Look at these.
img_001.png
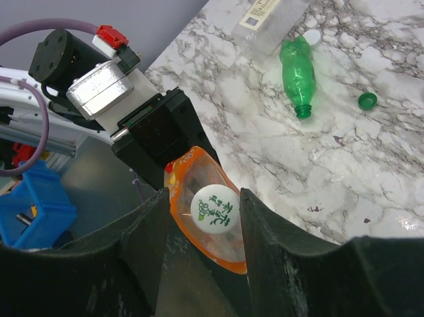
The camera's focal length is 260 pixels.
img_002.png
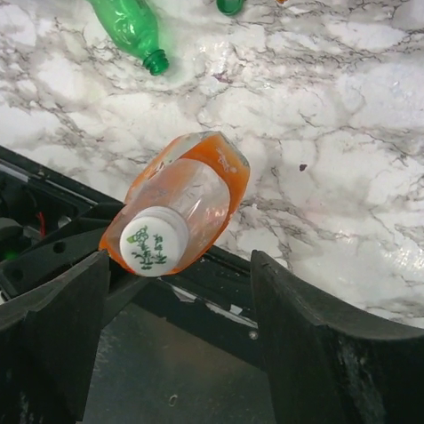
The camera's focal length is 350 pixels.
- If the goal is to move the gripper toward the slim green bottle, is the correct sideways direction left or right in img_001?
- right
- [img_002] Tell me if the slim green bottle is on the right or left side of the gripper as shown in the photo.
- left
